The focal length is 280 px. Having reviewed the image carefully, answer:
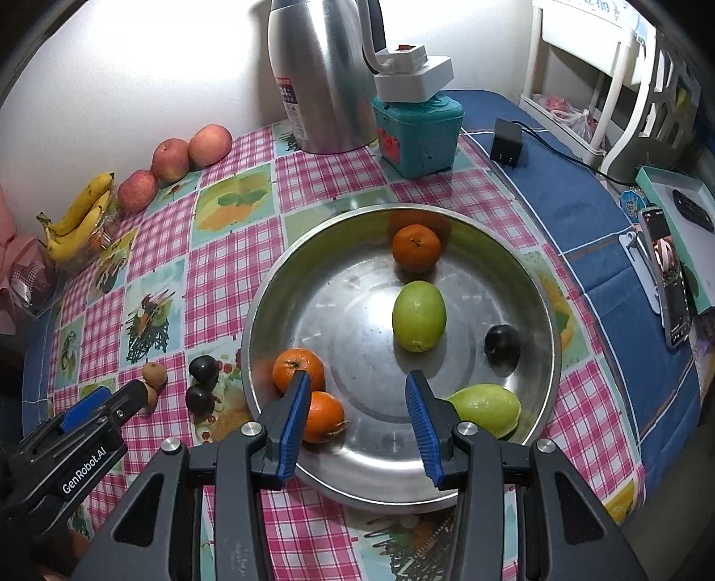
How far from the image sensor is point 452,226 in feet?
0.701

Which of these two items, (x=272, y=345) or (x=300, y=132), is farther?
(x=300, y=132)

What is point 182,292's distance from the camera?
0.257 metres

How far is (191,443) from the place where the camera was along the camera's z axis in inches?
7.51

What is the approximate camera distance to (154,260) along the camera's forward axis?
0.934ft

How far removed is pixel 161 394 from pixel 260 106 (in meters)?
0.450

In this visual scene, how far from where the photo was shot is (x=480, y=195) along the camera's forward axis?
0.259 m

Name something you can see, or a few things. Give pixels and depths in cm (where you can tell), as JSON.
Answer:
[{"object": "stand", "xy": [645, 280]}, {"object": "black adapter", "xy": [507, 145], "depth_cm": 25.4}, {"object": "steel bowl", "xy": [358, 322], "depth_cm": 22.0}]

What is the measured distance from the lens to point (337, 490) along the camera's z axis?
0.141 m

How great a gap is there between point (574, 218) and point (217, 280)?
0.409 m

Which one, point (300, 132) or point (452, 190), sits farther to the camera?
point (300, 132)

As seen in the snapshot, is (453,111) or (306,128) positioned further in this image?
(306,128)

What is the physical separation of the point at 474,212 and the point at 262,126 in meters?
0.386

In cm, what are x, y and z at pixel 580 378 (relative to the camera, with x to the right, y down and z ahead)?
(19.1, 6.1, 17.0)

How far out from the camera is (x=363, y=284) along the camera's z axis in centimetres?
23.3

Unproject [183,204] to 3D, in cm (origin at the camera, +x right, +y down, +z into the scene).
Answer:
(-25.1, -15.0, 32.1)

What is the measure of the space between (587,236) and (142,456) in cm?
54.1

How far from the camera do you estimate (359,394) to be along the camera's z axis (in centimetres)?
19.6
